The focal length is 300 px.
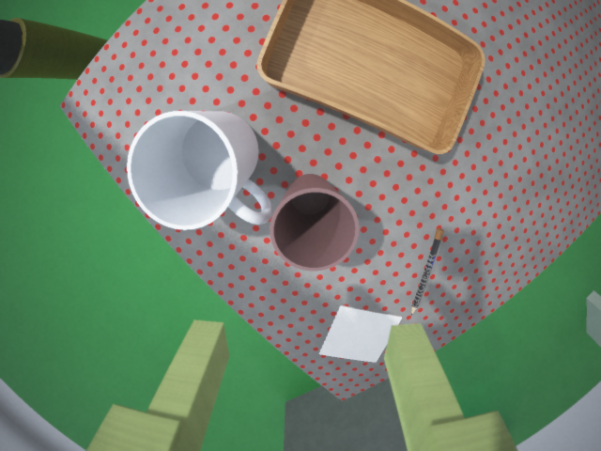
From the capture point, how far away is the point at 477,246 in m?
0.345

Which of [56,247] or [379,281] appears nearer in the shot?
[379,281]

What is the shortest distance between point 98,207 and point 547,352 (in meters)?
3.271

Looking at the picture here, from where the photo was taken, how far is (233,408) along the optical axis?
176.7cm

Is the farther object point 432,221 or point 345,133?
point 432,221

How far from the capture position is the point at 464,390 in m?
1.760

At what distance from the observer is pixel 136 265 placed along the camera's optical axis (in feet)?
4.441

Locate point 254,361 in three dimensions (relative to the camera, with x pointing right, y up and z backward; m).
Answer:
(-0.267, -0.780, -1.579)

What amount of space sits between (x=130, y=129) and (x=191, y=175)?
0.095m

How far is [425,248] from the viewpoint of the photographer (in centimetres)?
34.5

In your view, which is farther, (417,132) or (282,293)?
(282,293)

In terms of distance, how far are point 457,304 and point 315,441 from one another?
1.418 meters

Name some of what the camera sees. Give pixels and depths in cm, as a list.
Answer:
- tile [359,334]: 38.9 cm
- pencil [427,269]: 34.6 cm
- tray [376,66]: 26.8 cm
- cup [314,225]: 30.1 cm
- mug [195,168]: 30.5 cm

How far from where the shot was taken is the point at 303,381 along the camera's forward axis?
164.3 cm

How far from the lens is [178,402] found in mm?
73

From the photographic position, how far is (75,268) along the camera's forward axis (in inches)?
53.88

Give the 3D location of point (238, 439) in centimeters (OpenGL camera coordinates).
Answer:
(-49.7, -172.6, -194.3)

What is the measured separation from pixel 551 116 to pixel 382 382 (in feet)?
4.888
